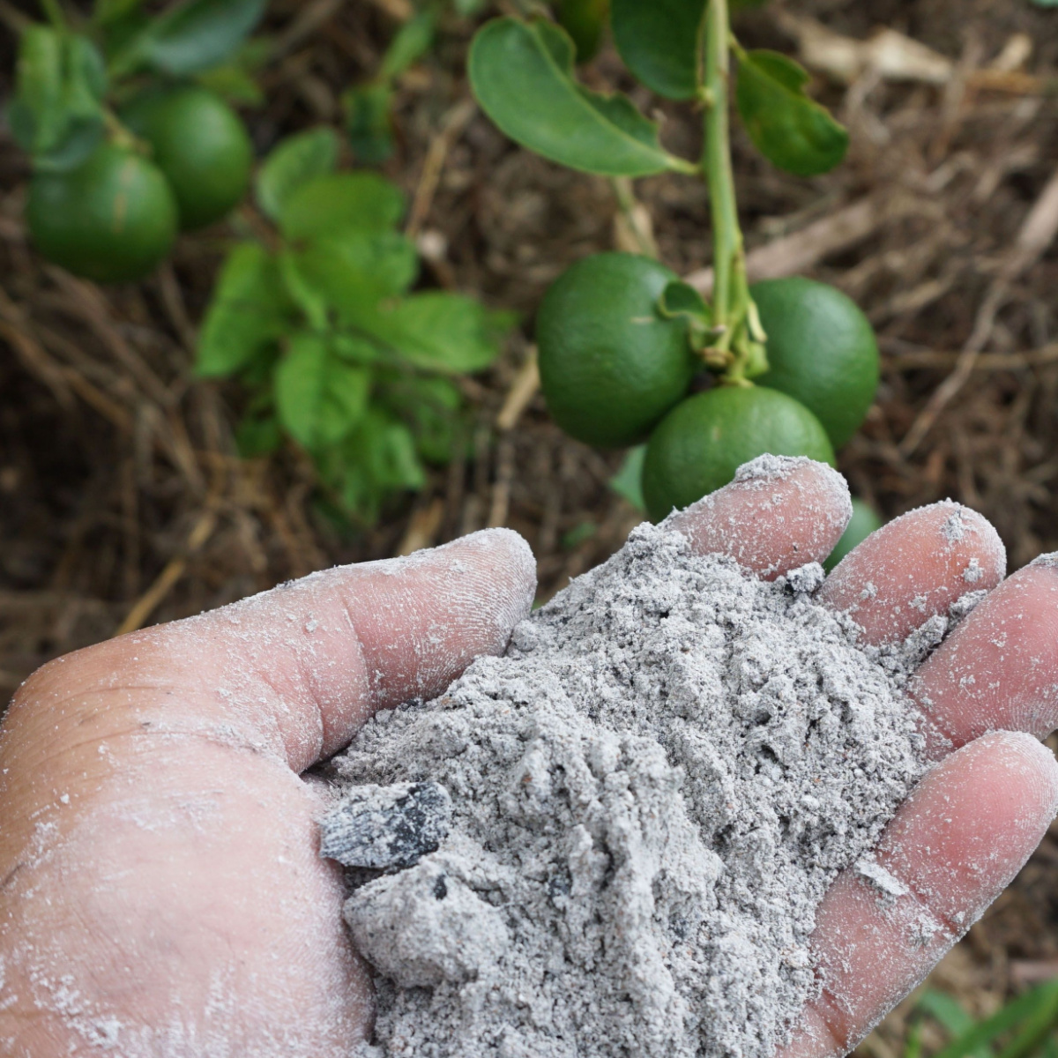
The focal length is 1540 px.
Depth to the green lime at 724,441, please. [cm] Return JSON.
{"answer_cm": 34.0}

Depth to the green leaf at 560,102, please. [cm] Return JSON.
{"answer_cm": 37.9}

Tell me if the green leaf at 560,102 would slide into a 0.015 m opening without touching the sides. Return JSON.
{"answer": false}

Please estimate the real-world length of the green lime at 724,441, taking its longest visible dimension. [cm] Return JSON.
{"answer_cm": 4.0}

